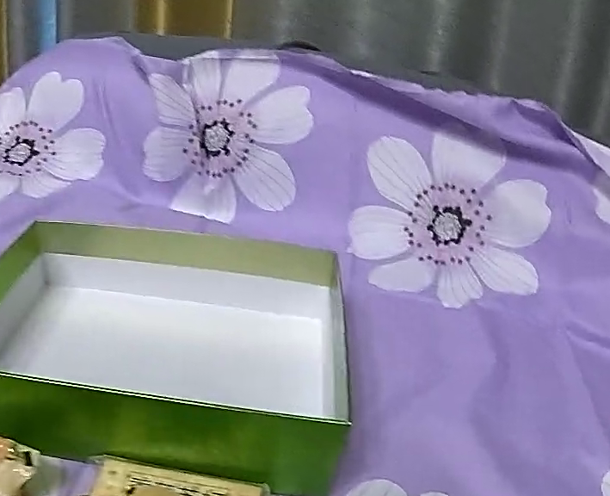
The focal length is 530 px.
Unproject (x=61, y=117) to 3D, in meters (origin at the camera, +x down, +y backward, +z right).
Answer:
(-0.198, -0.675, -0.327)

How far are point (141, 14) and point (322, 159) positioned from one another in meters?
0.671

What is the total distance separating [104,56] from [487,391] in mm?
635

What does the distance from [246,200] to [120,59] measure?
267 mm

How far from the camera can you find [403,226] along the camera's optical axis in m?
0.618

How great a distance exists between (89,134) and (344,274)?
0.397m

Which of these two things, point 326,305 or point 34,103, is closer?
point 326,305

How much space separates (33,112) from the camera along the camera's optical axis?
26.70 inches

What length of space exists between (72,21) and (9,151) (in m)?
0.512

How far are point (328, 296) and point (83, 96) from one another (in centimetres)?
46.0

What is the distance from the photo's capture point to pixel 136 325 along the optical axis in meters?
0.425

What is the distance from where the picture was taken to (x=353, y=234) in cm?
62.7

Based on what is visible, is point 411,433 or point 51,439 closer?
point 51,439

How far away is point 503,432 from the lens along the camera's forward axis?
0.378 metres

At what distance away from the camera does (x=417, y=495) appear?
0.317 metres

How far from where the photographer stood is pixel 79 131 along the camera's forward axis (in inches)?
26.62

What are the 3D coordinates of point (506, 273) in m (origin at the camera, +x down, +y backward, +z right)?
(0.019, -0.577, 0.232)

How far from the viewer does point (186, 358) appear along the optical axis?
0.400 meters

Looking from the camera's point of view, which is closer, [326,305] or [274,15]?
[326,305]

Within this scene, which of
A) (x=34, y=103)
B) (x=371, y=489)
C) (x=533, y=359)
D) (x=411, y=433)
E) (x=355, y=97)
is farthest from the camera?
(x=34, y=103)

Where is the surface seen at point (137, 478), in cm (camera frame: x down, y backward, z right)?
(13.3, -27.5, -9.6)

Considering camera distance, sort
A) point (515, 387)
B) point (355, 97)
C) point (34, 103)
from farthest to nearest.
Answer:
point (34, 103), point (355, 97), point (515, 387)

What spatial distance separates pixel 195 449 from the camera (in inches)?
11.08
